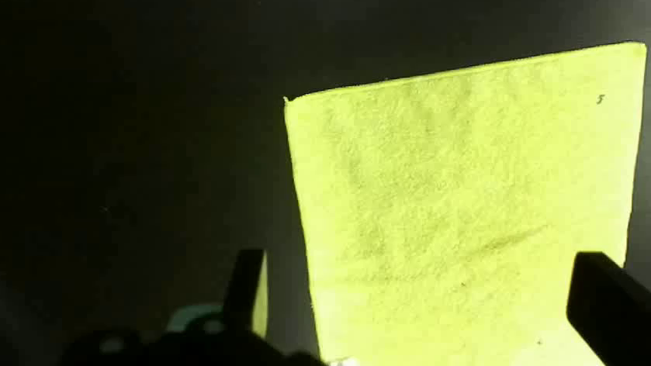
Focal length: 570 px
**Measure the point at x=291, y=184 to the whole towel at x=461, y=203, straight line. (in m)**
0.169 metres

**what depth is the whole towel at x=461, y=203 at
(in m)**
0.561 metres

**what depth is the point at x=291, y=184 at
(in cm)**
57.5 centimetres

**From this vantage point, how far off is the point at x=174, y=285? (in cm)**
64.3 centimetres

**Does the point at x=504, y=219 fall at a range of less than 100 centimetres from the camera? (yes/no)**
yes

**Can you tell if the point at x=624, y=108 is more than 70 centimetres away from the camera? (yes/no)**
no

